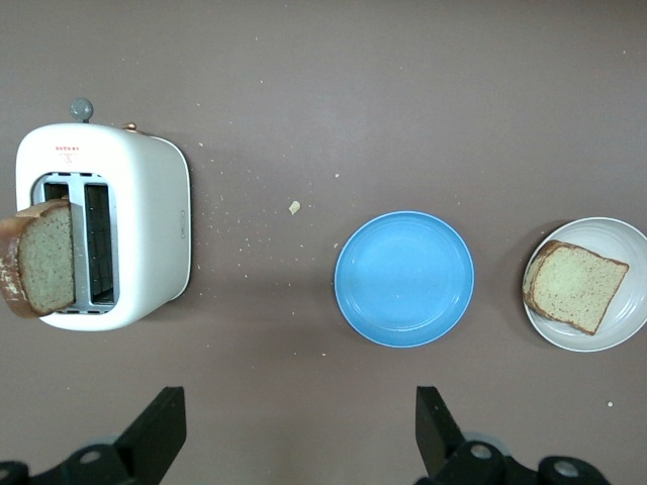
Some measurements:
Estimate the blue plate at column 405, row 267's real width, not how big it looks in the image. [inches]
I'd put it at 7.7 in.
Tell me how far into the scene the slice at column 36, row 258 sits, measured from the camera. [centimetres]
The depth is 36.1 cm.
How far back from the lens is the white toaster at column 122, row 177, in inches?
15.8 in.
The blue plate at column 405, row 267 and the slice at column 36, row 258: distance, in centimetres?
They're about 43.7 cm apart.
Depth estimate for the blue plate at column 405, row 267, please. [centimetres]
About 56.9 cm from the camera.
